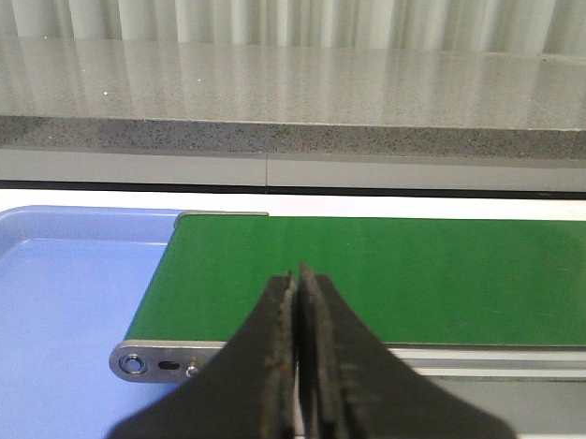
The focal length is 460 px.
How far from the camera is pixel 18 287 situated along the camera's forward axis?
409 mm

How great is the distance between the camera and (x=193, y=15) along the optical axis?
966mm

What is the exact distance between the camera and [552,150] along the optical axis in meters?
0.55

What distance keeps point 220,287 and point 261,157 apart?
0.958 feet

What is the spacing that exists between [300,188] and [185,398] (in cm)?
53.7

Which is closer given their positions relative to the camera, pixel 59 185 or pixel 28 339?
pixel 28 339

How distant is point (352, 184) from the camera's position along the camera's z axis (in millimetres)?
596

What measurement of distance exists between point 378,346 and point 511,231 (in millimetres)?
336

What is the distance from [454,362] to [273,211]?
32.0 centimetres

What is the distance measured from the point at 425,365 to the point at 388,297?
5.2 cm

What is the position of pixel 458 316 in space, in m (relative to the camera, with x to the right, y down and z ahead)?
(0.101, 0.060, 0.286)

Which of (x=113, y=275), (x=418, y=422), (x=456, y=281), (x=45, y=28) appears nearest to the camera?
(x=418, y=422)

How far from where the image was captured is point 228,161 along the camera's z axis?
0.58 metres

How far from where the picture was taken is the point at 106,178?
1.951 feet

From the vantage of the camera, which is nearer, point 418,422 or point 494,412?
point 418,422

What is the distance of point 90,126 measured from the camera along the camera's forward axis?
54.9 cm

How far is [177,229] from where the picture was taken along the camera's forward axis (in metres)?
0.37

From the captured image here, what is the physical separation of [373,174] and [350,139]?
6.3cm

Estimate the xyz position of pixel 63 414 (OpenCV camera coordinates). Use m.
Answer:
(-0.148, 0.125, 0.304)

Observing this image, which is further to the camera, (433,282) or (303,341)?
(433,282)

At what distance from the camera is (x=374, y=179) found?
0.59 meters

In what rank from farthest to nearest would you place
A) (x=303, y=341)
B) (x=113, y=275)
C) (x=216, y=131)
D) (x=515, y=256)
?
(x=216, y=131) → (x=113, y=275) → (x=515, y=256) → (x=303, y=341)

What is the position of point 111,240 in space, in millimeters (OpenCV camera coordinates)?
(-186, 21, 476)
